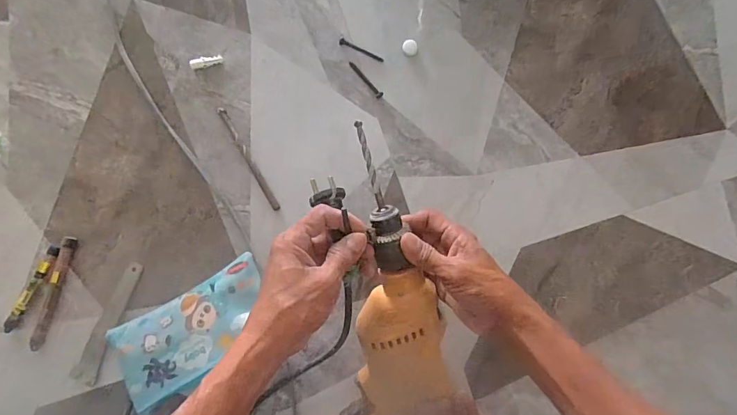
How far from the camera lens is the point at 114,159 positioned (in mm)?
502

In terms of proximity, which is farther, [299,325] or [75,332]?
[75,332]

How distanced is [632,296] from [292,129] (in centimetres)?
44.8

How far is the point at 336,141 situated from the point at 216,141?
0.489 feet

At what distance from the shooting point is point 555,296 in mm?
475

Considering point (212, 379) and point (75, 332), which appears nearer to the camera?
point (212, 379)

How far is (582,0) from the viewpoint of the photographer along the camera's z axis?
50.0cm

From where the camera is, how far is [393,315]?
390 millimetres

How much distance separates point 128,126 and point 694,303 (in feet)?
2.315

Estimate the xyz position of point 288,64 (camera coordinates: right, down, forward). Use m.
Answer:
(-0.101, -0.181, 0.508)

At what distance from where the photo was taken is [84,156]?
0.508 m

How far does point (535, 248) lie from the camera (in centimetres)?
48.4

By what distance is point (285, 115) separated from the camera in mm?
504

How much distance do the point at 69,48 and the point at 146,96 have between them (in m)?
0.124

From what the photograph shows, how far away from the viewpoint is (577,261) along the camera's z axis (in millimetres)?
480

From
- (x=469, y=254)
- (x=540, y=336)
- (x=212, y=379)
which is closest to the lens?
(x=212, y=379)

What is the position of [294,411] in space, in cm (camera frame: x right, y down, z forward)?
(-8.6, 23.5, 47.6)

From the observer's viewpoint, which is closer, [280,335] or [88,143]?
[280,335]

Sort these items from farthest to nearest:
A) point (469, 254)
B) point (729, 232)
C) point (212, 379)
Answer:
point (729, 232) → point (469, 254) → point (212, 379)

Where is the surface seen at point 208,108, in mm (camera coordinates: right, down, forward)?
(-198, -124, 501)

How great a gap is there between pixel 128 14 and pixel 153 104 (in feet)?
0.419

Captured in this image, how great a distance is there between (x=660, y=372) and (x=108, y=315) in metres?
0.643

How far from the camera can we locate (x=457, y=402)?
435 millimetres
